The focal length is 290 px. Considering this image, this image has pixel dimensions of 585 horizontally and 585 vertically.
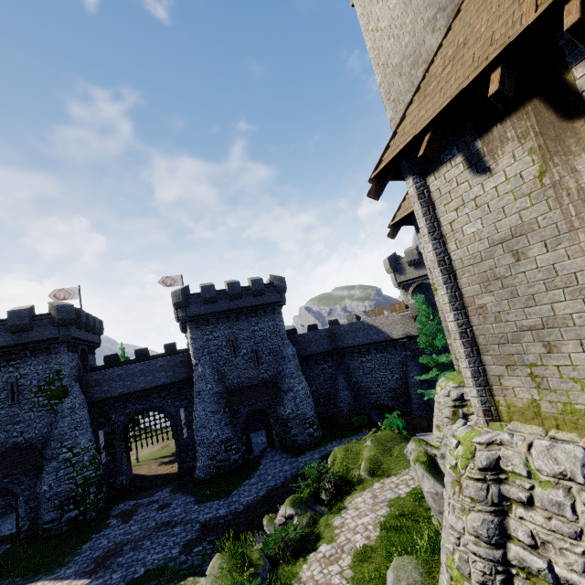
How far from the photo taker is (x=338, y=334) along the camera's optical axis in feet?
111

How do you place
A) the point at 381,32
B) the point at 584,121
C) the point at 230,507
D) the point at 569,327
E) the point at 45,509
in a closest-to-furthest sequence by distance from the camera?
the point at 584,121 < the point at 569,327 < the point at 381,32 < the point at 230,507 < the point at 45,509

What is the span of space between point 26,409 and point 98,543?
38.4ft

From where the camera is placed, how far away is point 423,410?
1065 inches

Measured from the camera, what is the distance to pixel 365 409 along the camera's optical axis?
32.4 meters

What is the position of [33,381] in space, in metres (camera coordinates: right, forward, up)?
(-20.87, 23.56, -7.18)

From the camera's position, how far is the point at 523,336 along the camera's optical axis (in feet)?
16.1

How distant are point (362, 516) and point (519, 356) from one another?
10435 mm

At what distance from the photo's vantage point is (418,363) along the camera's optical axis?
28.6 metres

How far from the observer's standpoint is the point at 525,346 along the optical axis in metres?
4.91

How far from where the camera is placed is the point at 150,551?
16.2m

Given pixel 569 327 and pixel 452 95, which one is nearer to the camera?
pixel 569 327

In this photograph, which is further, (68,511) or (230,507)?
(68,511)

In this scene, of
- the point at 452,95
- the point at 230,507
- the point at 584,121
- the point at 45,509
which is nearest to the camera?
the point at 584,121

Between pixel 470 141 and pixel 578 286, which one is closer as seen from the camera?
pixel 578 286

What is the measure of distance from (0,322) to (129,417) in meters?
13.1

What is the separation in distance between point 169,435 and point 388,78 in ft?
202

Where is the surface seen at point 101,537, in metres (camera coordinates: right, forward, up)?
(-12.66, 19.44, -16.25)

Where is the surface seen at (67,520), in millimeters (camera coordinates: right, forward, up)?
(-16718, 21703, -16922)

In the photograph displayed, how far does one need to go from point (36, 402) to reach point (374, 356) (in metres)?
30.5

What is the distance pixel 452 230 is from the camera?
583 cm

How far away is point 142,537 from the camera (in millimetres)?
18031

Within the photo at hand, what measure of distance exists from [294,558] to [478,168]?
1356cm
